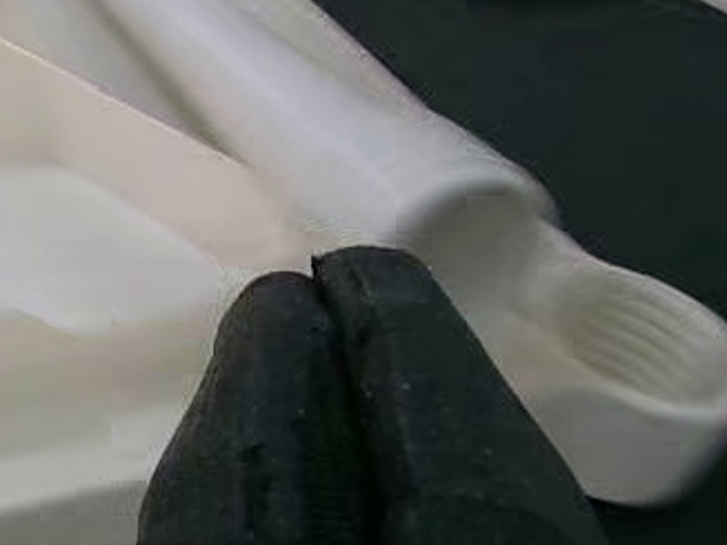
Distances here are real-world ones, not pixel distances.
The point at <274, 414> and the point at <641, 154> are 39 centimetres apart.
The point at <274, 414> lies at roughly 7 centimetres from the camera.
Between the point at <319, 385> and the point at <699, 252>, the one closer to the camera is the point at <319, 385>.
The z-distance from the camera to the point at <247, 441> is 7 centimetres.
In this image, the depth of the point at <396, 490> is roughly 6 centimetres.
